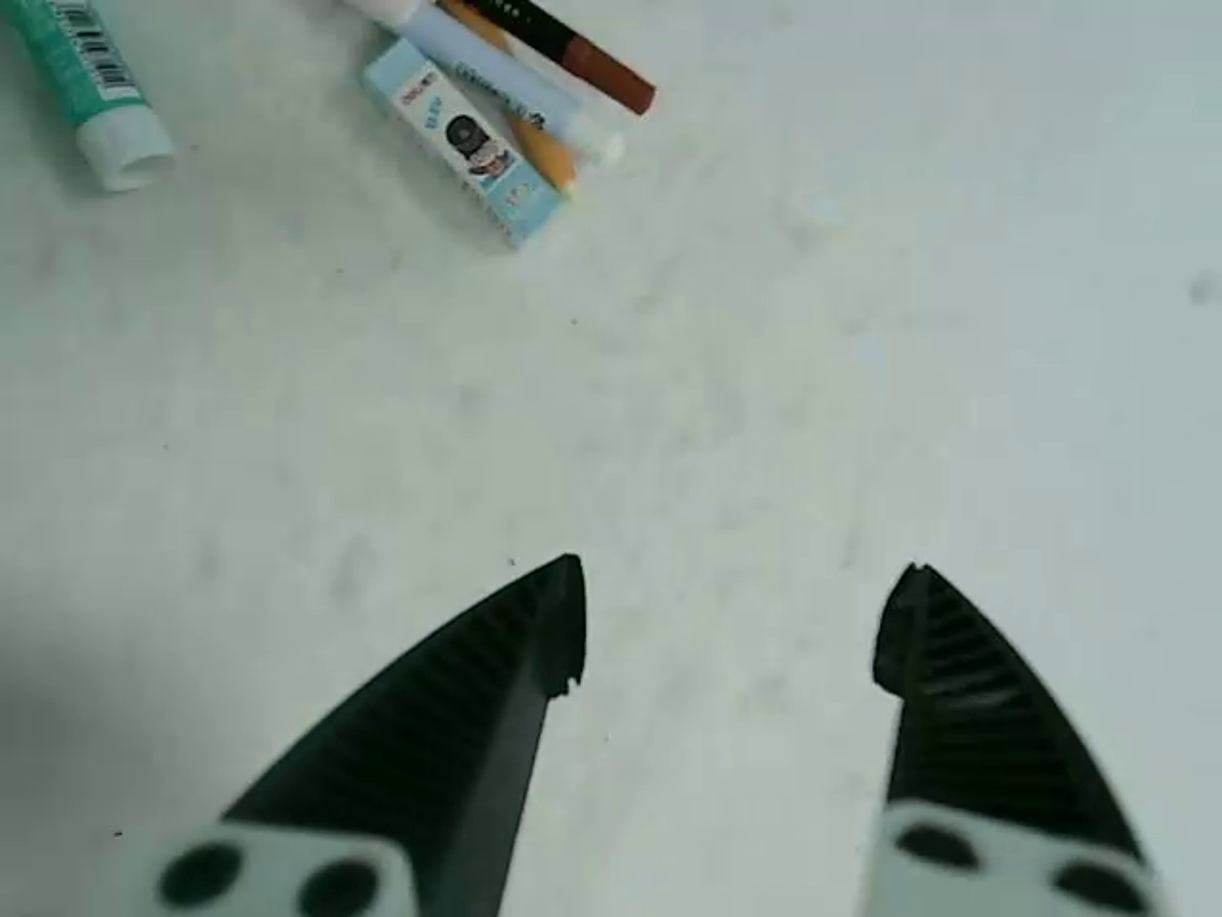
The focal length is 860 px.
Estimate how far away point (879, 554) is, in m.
0.301
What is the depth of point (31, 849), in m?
0.226
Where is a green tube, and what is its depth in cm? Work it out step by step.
Location: (86, 86)
Edge pixels: (60, 99), (123, 63)
Apparent size = sqrt((123 - 60)**2 + (99 - 63)**2) = 73 px
Physical size ~ 1.7 cm
Depth = focal length * physical size / apparent size = 860 * 1.7 / 73 = 20.0 cm
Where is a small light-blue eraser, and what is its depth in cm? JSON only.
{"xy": [463, 140], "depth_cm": 24.4}
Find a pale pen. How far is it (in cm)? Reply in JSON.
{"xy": [501, 81], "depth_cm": 25.3}
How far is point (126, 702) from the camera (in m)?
0.232
